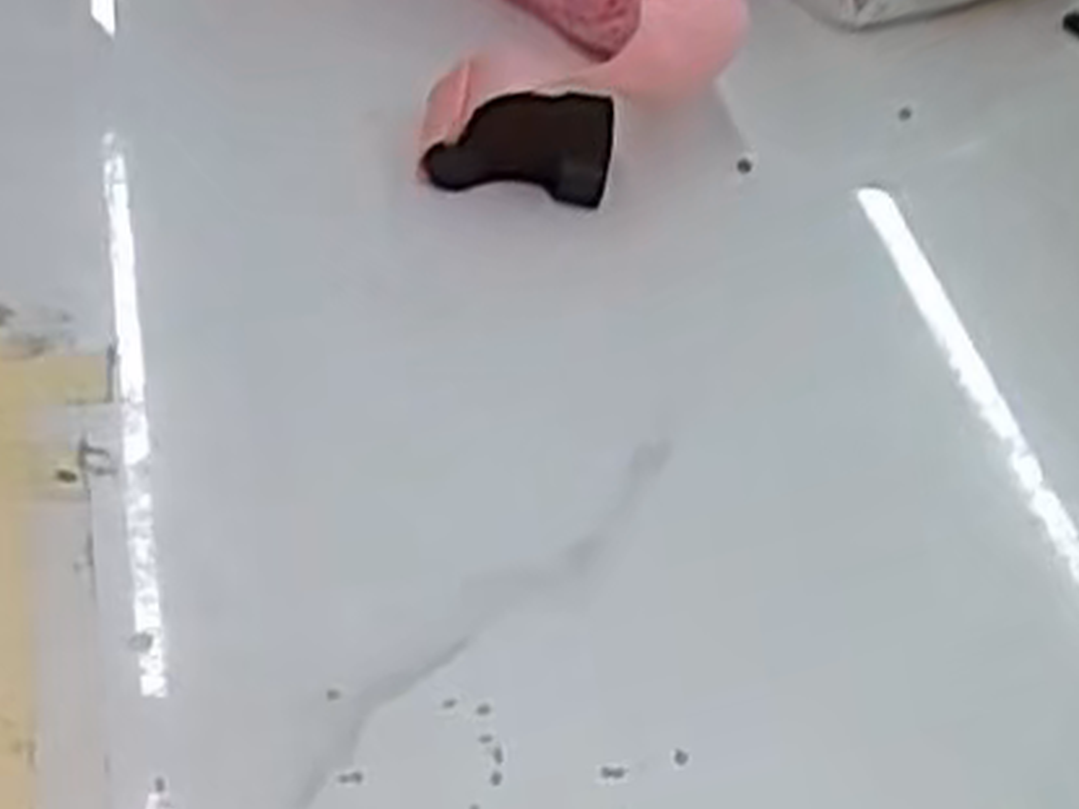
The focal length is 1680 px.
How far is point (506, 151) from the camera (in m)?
0.389
